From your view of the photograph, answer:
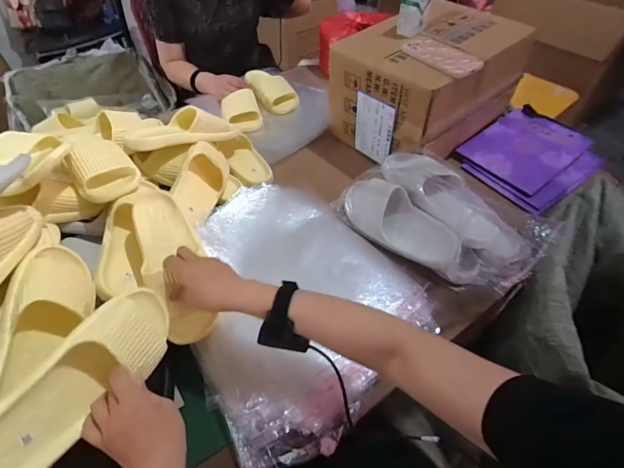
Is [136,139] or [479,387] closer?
[479,387]

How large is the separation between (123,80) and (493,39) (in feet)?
3.658

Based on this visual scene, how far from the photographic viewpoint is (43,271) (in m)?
0.481

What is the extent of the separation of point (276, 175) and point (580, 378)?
66.6 centimetres

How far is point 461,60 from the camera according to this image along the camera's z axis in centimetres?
69.2

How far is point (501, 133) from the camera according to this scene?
85.4 cm

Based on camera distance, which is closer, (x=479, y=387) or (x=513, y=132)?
(x=479, y=387)

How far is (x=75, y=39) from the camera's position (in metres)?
1.740

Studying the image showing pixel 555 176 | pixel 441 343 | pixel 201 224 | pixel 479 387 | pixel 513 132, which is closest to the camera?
pixel 479 387

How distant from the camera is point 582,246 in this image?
2.080ft

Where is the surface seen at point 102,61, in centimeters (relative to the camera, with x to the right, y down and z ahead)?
(-67.9, -56.1, 117.5)

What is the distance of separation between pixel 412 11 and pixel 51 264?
76.8 centimetres

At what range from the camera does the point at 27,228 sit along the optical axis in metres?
0.507

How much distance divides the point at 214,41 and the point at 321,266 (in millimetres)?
825

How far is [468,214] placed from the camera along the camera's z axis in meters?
0.644

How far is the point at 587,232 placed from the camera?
0.680 meters

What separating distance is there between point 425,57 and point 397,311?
0.484 m

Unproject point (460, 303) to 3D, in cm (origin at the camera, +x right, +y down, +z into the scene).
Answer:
(27.1, 12.8, 66.0)

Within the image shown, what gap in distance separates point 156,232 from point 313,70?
81.5cm

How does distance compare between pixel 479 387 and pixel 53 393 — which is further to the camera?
pixel 53 393

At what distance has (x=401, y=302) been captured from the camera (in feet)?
1.982

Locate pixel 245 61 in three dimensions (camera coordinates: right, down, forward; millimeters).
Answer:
(-215, -559, 1172)

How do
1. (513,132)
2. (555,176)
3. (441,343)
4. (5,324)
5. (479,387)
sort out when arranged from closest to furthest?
(479,387) → (441,343) → (5,324) → (555,176) → (513,132)
